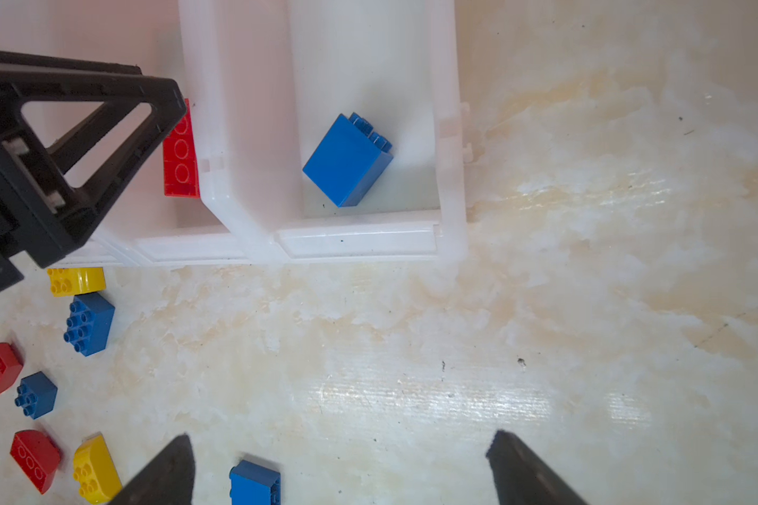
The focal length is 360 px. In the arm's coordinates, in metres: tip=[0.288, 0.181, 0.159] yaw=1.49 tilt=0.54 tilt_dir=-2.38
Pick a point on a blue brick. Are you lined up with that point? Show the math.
Blue brick: at (254, 480)
Going straight down, the gripper lands at: (430, 309)
Gap right in the image ~ -0.133 m
Gap up in the image ~ -0.143 m
Image right, in the arm's axes = (cos(yaw), sin(yaw)) = (cos(1.49), sin(1.49)) = (0.081, 0.997)
Image up, in the arm's axes = (-sin(yaw), cos(yaw)) = (-0.997, 0.081)
Move = gap right * image right + gap up * image up = -0.133 * (0.081, 0.997) + (-0.143) * (-0.997, 0.081) = (0.132, -0.144) m
Goal = tip + move = (0.288, 0.181) + (0.132, -0.144) = (0.420, 0.037) m
Length of the move = sqrt(0.132**2 + (-0.144)**2) = 0.195 m
Lined up (within 0.02 m)? 0.195 >= 0.02, so no
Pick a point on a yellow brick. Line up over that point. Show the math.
Yellow brick: at (94, 471)
Going straight down, the gripper lands at: (430, 309)
Gap right in the image ~ -0.326 m
Gap up in the image ~ -0.189 m
Image right, in the arm's axes = (cos(yaw), sin(yaw)) = (cos(1.49), sin(1.49)) = (0.081, 0.997)
Image up, in the arm's axes = (-sin(yaw), cos(yaw)) = (-0.997, 0.081)
Move = gap right * image right + gap up * image up = -0.326 * (0.081, 0.997) + (-0.189) * (-0.997, 0.081) = (0.162, -0.340) m
Goal = tip + move = (0.288, 0.181) + (0.162, -0.340) = (0.450, -0.159) m
Length of the move = sqrt(0.162**2 + (-0.340)**2) = 0.377 m
Lined up before moving (within 0.02 m)? 0.377 >= 0.02, so no
